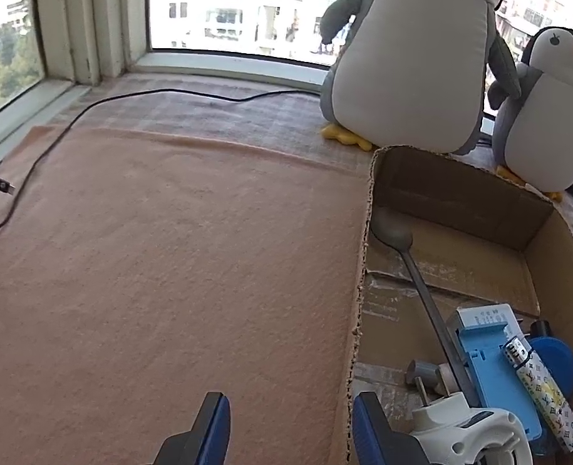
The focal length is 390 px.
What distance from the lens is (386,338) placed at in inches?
9.04

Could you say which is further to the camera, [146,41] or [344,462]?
[146,41]

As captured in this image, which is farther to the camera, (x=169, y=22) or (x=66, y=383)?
(x=169, y=22)

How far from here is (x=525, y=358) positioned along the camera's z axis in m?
0.184

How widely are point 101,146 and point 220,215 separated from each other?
174 mm

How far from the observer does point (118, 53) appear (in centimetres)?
47.9

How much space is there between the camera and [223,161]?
1.160 feet

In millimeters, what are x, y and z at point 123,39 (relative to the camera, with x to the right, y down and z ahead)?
(-230, -288, 473)

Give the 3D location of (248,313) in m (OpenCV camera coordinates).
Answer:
(-0.024, 0.051, 0.237)

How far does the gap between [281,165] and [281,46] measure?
9.80 inches

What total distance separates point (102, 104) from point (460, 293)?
45.3 cm

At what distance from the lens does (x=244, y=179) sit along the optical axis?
1.102 ft

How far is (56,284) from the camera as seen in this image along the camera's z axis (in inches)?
9.34

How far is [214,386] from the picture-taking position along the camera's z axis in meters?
0.200

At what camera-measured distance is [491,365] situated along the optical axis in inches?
7.57

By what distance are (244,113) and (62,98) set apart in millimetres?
260

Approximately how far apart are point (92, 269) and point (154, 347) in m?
0.082

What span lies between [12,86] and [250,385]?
481 millimetres

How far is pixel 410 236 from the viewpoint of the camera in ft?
0.922

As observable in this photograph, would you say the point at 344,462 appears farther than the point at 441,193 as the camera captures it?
No

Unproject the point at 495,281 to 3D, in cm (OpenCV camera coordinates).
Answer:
(16.8, 3.3, 27.6)

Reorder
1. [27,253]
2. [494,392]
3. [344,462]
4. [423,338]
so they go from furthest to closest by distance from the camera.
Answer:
1. [27,253]
2. [423,338]
3. [494,392]
4. [344,462]

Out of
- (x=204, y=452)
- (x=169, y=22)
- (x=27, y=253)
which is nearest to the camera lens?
(x=204, y=452)
